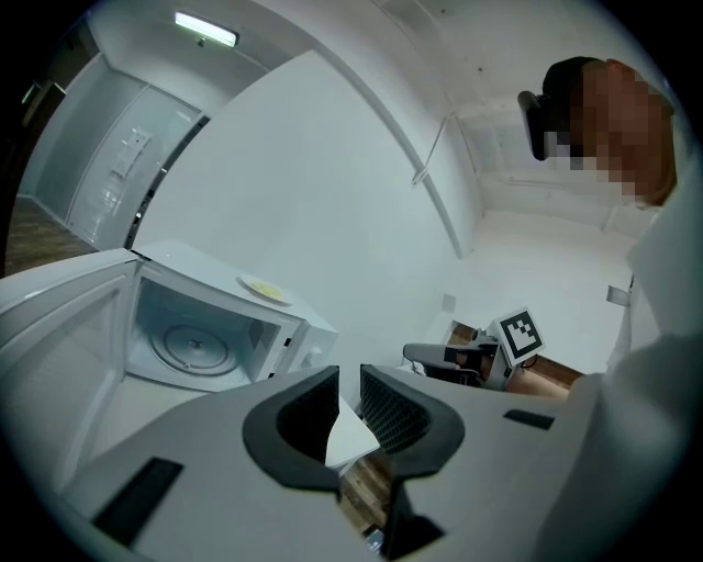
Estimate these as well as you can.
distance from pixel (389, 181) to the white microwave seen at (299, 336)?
As the crow flies, pixel (389, 181) to the white microwave seen at (299, 336) is 98.1 cm.

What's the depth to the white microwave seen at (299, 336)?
The photo places the white microwave seen at (299, 336) at a depth of 36.1 cm.

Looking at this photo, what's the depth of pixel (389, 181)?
Along the camera's viewing axis, pixel (389, 181) is 90.1 cm out.

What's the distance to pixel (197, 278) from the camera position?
Judging by eye, pixel (197, 278) is 21.8 cm from the camera.

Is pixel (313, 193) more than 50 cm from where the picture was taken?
yes

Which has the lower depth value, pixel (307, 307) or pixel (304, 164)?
Looking at pixel (307, 307) and pixel (304, 164), the camera sits closer to pixel (307, 307).

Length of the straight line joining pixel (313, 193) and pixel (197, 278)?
The estimated distance from pixel (197, 278) to pixel (313, 193) is 60.7 cm.

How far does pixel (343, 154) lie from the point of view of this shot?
Pixel (343, 154) is at a depth of 69.3 cm.

